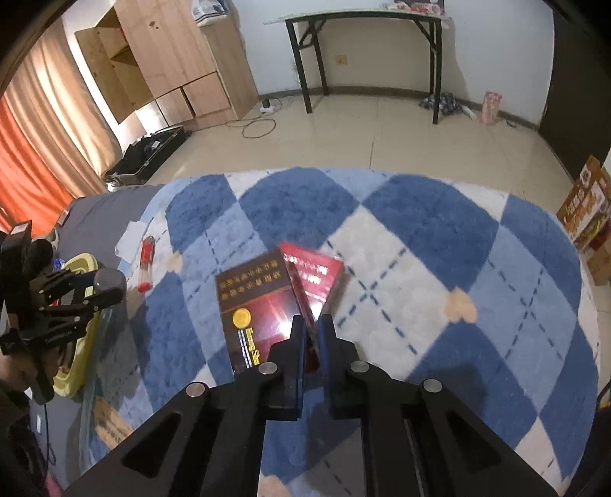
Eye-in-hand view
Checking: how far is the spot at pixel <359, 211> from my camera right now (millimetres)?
243 millimetres
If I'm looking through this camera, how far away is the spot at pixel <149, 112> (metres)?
1.553 metres
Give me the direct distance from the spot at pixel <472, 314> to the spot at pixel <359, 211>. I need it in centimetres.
15.3 centimetres
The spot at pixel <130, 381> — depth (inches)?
8.0 inches
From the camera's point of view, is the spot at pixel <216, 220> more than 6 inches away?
Yes
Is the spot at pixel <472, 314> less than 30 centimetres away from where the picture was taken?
Yes
